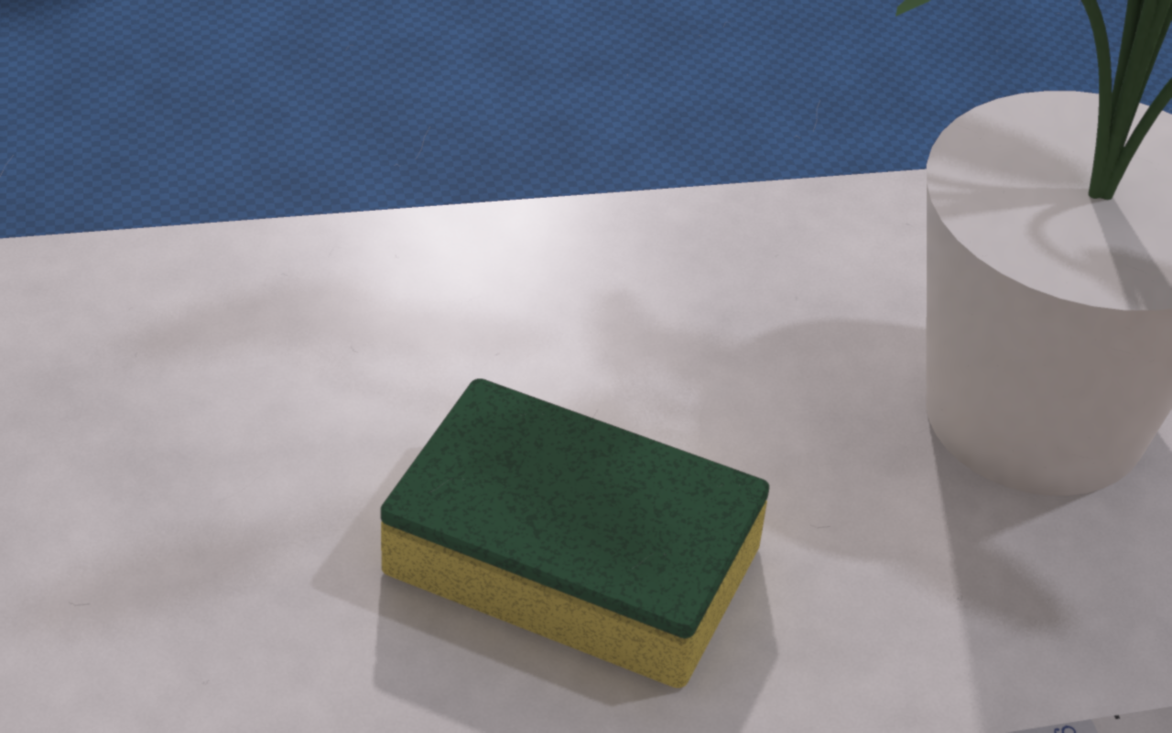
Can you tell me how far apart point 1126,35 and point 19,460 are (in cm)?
38.2

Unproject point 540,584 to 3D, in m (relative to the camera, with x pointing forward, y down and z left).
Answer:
(0.644, 0.067, 0.014)

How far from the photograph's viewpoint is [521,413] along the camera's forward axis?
68.8 cm

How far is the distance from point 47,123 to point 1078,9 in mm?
1009

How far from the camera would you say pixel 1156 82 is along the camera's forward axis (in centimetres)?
202.4

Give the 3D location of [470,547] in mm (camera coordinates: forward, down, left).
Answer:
(646, 55, 36)

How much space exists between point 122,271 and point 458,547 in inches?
7.98

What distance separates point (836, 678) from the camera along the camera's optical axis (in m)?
0.66

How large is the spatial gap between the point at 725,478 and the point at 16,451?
238mm

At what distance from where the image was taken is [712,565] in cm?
64.5

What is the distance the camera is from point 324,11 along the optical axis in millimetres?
2032

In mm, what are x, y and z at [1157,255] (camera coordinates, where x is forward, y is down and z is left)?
(656, -35, -178)

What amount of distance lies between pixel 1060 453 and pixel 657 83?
1316 millimetres

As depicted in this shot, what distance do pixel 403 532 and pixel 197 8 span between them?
1458 millimetres

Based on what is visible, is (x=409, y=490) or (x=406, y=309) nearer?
(x=409, y=490)

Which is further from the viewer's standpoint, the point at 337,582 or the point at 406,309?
the point at 406,309

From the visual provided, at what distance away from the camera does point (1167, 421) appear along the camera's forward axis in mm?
747

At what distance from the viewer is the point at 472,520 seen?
65.3 centimetres

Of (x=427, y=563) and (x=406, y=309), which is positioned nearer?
(x=427, y=563)

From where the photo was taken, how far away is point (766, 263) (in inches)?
31.39

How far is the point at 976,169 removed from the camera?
0.68m
